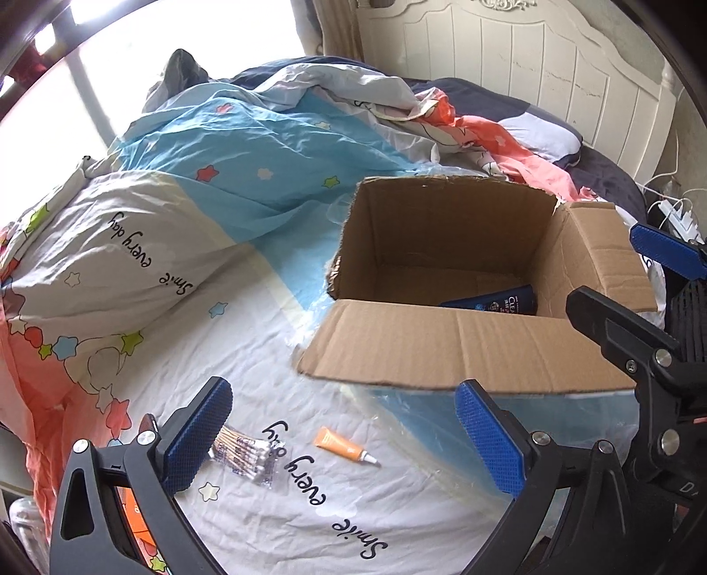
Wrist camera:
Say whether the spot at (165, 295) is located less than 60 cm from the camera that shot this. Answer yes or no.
Yes.

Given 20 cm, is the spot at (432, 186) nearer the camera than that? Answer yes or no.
No.

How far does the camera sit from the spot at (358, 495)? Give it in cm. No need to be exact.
~25 cm.

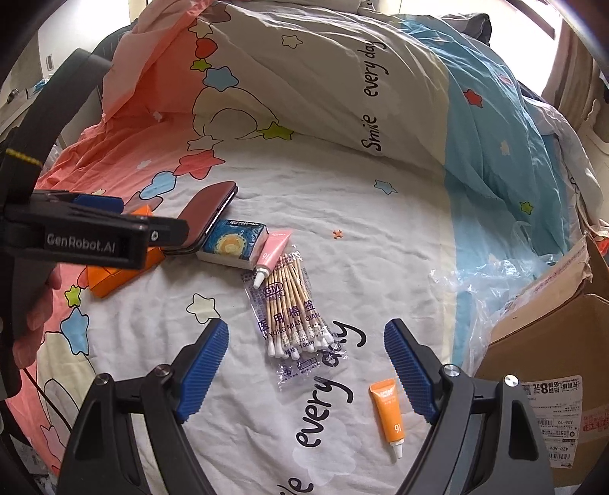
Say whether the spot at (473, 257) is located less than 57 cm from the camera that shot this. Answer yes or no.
Yes.

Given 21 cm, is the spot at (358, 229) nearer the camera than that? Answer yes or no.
No.

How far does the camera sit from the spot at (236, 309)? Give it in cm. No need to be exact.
~20 cm.

